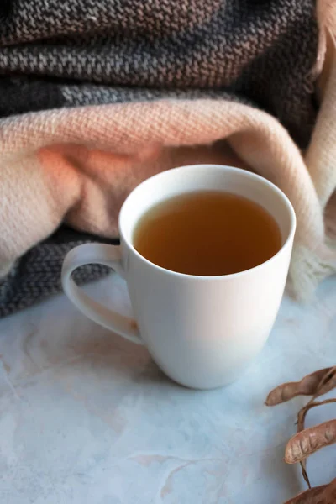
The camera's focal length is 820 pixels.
Question: Estimate the mug handle located at (88, 301)'s real width, not how big it looks in the image. Report lengths in centimetres. Digits only.
Answer: 3.0

Question: Find the distance between the herbal tea located at (207, 234) and the camera. Report lengths in centimetres. Digits only.
Answer: 44.8

Question: Need depth of the white ceramic mug located at (188, 302) from the camera. Report lengths in centimetres. Digits only.
Answer: 37.9

Question: please estimate depth for the mug handle located at (88, 301)
Report lengths in centimetres. Digits only.
Answer: 43.4

Question: Okay, and how long is the herbal tea located at (207, 234), in centimetres? Digits only.
Answer: 7.8

Question: The length of the mug rim located at (221, 168) is what, in centimetres? Digits only.
Answer: 8.8

